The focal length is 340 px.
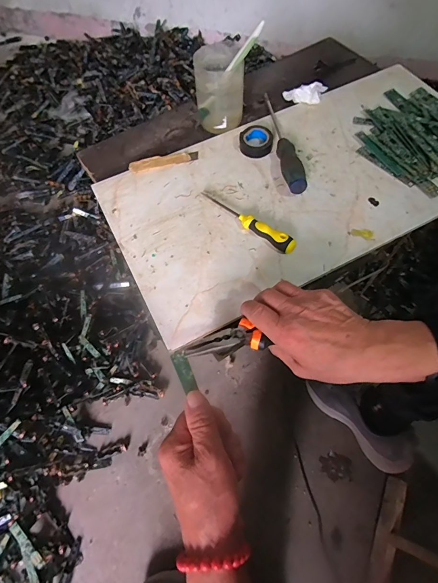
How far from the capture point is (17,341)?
2.510ft

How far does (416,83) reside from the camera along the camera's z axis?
22.16 inches

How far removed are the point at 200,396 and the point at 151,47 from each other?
135.3 cm

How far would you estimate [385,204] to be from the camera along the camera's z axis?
472mm

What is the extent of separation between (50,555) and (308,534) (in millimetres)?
504

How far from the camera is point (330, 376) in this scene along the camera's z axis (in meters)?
0.31

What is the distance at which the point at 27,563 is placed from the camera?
63.8 cm

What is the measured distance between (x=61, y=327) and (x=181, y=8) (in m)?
1.13

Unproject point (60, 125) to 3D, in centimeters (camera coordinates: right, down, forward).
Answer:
(-55.1, -57.8, 116.6)

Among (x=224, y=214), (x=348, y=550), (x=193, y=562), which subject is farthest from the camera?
(x=348, y=550)

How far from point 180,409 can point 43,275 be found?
1.655 feet

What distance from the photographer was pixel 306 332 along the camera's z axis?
310 mm

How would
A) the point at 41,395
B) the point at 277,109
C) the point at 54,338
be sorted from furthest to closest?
the point at 54,338 > the point at 41,395 > the point at 277,109

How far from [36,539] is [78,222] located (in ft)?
2.46

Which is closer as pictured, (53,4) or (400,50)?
(400,50)

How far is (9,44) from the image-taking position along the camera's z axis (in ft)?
4.37

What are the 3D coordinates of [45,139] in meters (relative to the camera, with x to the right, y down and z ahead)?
(-0.582, -0.510, 1.120)

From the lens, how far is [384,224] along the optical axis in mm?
454

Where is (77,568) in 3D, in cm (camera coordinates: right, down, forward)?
(-27.4, 53.5, 64.6)

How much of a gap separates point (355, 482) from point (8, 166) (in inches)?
51.35

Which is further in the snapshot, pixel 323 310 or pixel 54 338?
pixel 54 338

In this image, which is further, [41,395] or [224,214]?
[41,395]

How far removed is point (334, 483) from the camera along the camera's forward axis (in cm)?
70.1
